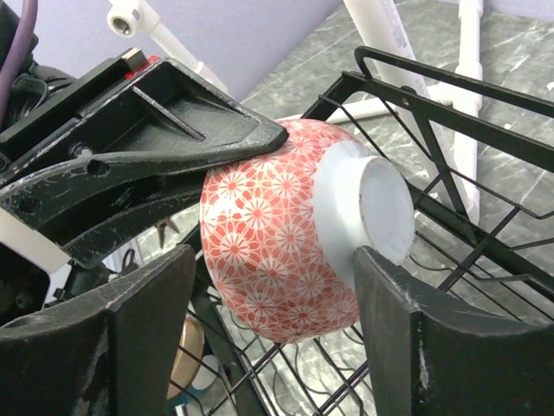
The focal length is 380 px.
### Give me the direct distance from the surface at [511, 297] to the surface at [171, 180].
roughly 334 millimeters

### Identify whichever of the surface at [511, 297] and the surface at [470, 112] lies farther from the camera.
the surface at [470, 112]

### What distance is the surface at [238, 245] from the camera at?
roughly 145 millimeters

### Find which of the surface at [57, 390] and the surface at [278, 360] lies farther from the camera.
the surface at [278, 360]

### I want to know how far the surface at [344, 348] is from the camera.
roughly 418 millimeters

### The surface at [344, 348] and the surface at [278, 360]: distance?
roughly 89 millimeters

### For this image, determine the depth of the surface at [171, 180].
roughly 182 millimeters

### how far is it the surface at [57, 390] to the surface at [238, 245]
roughly 86 millimeters

